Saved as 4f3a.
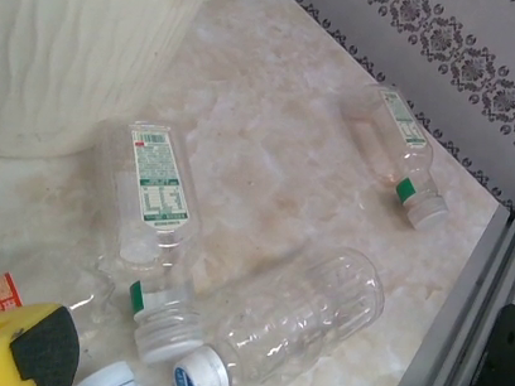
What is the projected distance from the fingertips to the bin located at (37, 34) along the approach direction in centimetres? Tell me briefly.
Approx. 19.6cm.
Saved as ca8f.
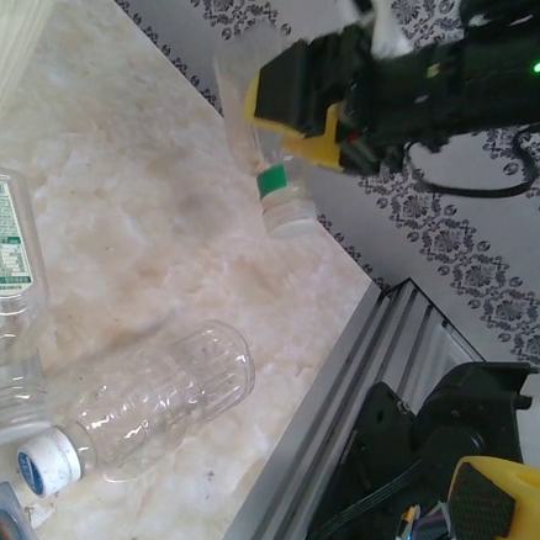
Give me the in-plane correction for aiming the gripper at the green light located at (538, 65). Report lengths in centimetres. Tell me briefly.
16.7cm right and 7.2cm up.
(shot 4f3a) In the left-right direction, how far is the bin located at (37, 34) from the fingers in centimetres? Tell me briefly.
15.4cm left or so.
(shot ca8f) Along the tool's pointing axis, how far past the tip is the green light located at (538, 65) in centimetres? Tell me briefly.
20.5cm ahead.
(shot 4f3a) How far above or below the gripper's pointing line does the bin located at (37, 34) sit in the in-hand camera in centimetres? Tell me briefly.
Around 1.2cm up, I think.
